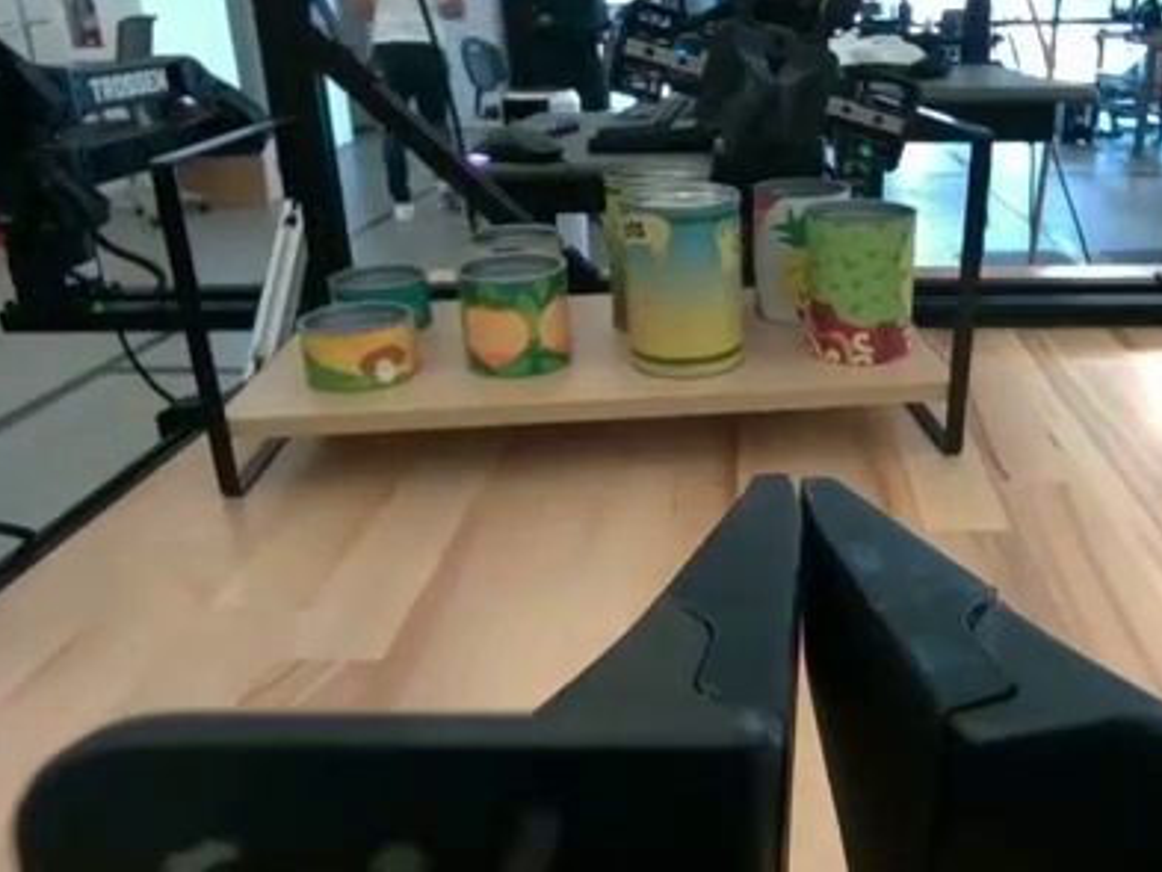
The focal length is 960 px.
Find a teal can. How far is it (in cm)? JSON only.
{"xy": [397, 285], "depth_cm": 60.5}
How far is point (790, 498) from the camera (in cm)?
9.9
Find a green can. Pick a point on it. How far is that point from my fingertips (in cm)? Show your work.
Where the fingertips would meet: pixel (806, 511), depth ~ 10.9 cm
Green can: pixel (678, 217), depth ~ 51.4 cm
Forward = object depth - fingertip depth = 51.4 - 10.9 = 40.5 cm
Right of the fingertips ~ -2.9 cm
Down from the fingertips ~ -8.8 cm
Distance = sqrt(forward**2 + right**2 + down**2) = sqrt(40.5**2 + (-2.9)**2 + (-8.8)**2) = 41.5 cm
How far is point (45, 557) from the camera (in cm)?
46.2
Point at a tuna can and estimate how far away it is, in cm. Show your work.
Pixel: (356, 335)
Opposite edges: (303, 347), (415, 347)
Size in pixels = 415 - 303 = 112 px
Real size ~ 6.0 cm
Distance from the camera = focal length * real size / size in pixels = 960 * 6.0 / 112 = 51.4 cm
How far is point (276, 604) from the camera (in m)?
0.421
